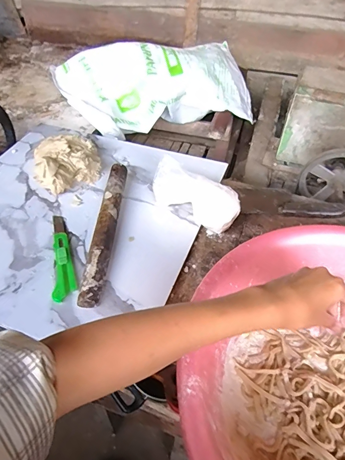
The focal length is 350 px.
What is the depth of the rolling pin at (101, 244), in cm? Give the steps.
Edge pixels: (121, 164), (87, 308)
Actual span parallel to the image plane ≈ 26.2 cm
Apparent span = √((121 − 87)² + (308 − 164)²) = 148 px
Distance from the camera = focal length × actual span / apparent span = 350 × 26.2 / 148 = 62.0 cm
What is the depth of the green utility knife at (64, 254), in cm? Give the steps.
Edge pixels: (61, 216), (60, 302)
Actual span parallel to the image plane ≈ 14.8 cm
Apparent span = √((61 − 60)² + (302 − 216)²) = 86 px
Distance from the camera = focal length × actual span / apparent span = 350 × 14.8 / 86 = 60.2 cm
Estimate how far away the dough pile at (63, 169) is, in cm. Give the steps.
Edge pixels: (33, 166), (101, 166)
Actual span parallel to the image plane ≈ 14.2 cm
Apparent span = 101 − 33 = 68 px
Distance from the camera = focal length × actual span / apparent span = 350 × 14.2 / 68 = 73.1 cm
